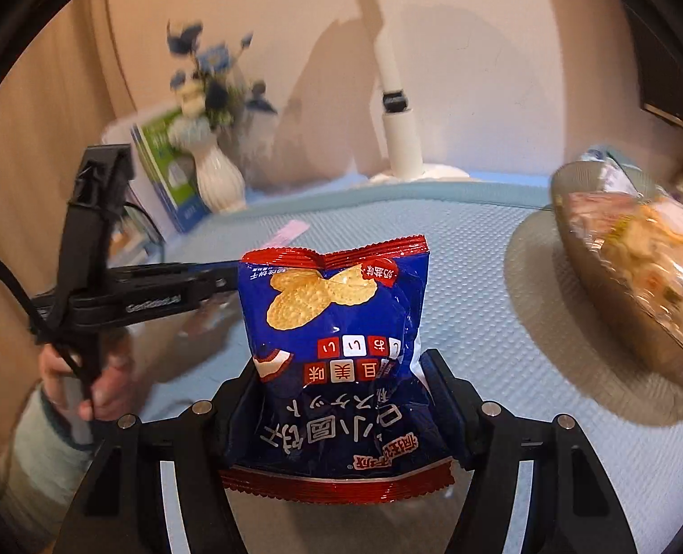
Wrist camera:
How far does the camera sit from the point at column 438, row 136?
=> 381 mm.
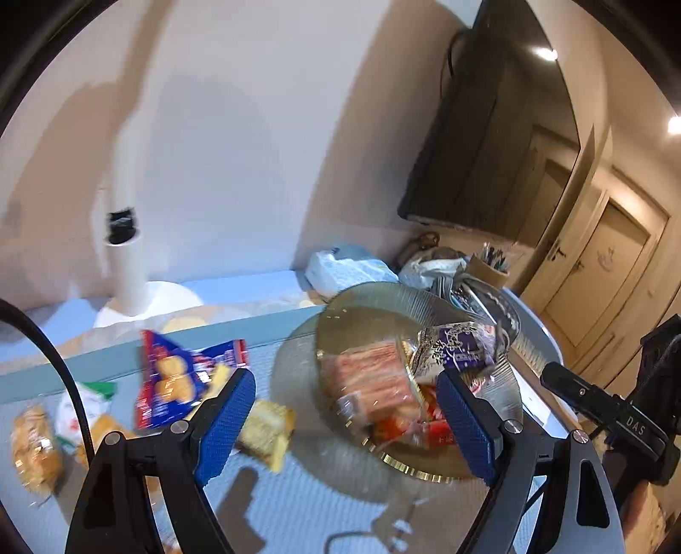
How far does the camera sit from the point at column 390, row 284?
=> 356 mm.
